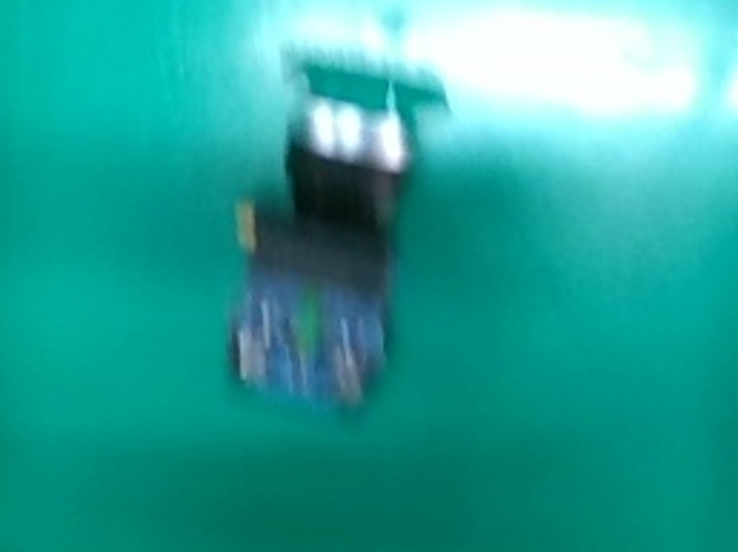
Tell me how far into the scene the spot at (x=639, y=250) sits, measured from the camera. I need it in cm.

The spot at (x=639, y=250) is at a depth of 27.0 cm.

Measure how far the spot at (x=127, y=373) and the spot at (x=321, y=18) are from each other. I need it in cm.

As the crow flies, the spot at (x=127, y=373) to the spot at (x=321, y=18) is 10.2 cm.

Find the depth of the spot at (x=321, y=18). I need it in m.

The spot at (x=321, y=18) has a depth from the camera of 0.269 m.

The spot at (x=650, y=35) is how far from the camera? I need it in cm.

The distance from the camera to the spot at (x=650, y=35) is 26.3 cm.

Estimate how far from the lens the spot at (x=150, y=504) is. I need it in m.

From where the picture was taken, the spot at (x=150, y=504) is about 0.290 m away.

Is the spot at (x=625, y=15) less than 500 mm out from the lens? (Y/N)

Y

